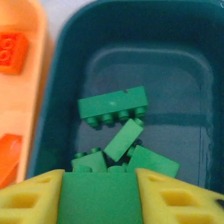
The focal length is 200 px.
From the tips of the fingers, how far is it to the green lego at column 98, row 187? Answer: The fingertips are 15 mm from the green lego at column 98, row 187.
